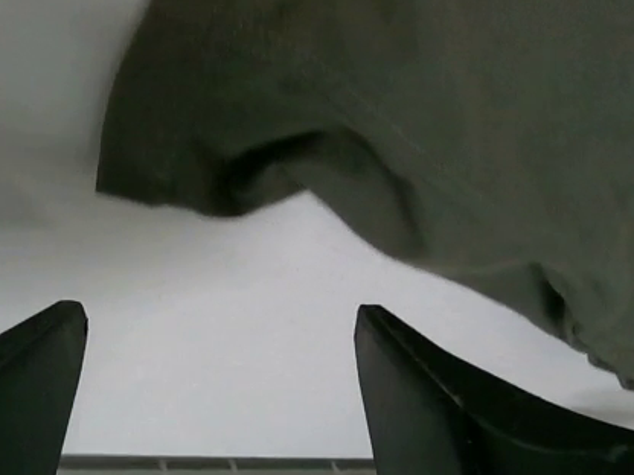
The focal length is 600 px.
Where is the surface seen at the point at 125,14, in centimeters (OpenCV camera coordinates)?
(-4.0, -4.7, 12.3)

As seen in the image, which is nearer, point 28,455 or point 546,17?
point 28,455

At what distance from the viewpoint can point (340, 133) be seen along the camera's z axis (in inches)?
6.70

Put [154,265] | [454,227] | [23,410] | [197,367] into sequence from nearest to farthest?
1. [23,410]
2. [154,265]
3. [454,227]
4. [197,367]

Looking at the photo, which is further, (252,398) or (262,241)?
(252,398)

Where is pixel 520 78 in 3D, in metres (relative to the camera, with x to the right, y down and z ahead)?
(0.056, -0.045, 0.177)

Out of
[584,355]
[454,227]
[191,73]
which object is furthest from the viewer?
[584,355]

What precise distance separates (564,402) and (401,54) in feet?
1.222

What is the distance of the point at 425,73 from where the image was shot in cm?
16.3

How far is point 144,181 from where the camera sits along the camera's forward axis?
0.160 meters

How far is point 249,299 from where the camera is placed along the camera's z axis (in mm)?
222

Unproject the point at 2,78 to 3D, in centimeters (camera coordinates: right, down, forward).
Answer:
(-6.9, -3.5, 12.4)

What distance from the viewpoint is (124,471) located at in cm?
31.4

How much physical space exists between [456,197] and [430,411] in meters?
0.122

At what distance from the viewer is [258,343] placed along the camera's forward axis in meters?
0.251

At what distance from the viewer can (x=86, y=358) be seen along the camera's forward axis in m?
0.219

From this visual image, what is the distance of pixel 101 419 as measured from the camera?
0.262 m

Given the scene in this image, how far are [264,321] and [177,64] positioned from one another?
12.7 cm

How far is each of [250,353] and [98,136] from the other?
0.136 metres

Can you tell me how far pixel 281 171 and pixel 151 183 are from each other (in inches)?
1.46

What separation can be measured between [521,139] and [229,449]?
23.6 cm

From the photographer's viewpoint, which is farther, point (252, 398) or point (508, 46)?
point (252, 398)

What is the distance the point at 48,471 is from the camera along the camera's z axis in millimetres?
116
